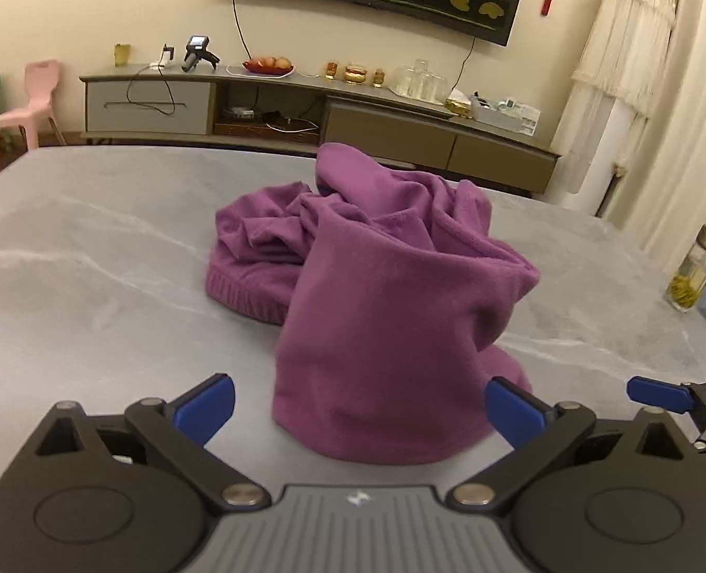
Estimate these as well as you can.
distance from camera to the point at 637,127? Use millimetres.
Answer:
About 1468mm.
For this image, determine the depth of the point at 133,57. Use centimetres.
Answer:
About 144.8cm.
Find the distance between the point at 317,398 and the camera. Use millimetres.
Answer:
About 216mm.
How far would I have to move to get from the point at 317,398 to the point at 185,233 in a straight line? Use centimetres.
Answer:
About 26.8cm.
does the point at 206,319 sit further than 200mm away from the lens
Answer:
Yep.
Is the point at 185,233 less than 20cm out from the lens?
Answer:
Nope.
